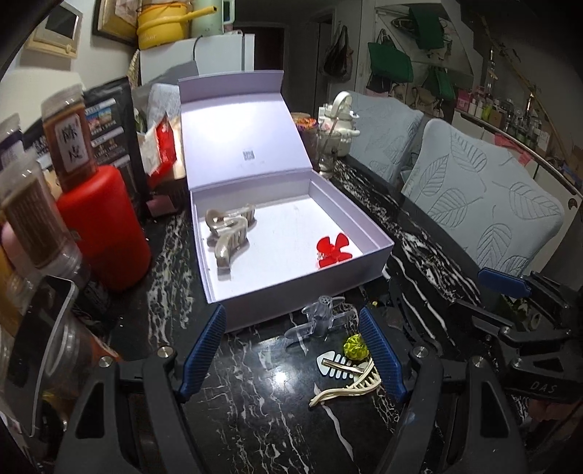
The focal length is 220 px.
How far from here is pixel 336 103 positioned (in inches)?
19.44

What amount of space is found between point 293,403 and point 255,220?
27.4cm

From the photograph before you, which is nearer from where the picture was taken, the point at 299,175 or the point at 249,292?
the point at 249,292

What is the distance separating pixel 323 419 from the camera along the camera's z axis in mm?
159

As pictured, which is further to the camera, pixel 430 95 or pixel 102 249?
pixel 430 95

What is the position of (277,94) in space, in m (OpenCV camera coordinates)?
(-0.029, -0.343, 0.419)

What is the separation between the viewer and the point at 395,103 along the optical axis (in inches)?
27.25

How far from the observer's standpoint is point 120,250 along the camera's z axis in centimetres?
22.0

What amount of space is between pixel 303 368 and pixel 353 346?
0.177 feet

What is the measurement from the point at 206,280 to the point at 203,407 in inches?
5.06

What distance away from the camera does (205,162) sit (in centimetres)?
34.1

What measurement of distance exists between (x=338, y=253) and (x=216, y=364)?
7.74 inches

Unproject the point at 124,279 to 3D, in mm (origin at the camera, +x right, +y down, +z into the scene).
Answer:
(-221, 43, 236)

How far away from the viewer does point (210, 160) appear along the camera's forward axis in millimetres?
344

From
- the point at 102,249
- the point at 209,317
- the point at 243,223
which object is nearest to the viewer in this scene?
the point at 209,317

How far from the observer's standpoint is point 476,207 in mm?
390

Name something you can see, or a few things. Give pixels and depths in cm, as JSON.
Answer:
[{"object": "red flower clip", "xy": [333, 252], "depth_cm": 28.3}, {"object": "fishbone clip", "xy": [335, 366], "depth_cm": 19.5}, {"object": "red canister", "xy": [106, 233], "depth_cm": 19.4}, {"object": "open lavender box", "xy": [285, 294], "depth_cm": 22.0}, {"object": "yellow-green ball pin", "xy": [355, 346], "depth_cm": 19.1}]

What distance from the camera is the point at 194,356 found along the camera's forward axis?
0.07 meters
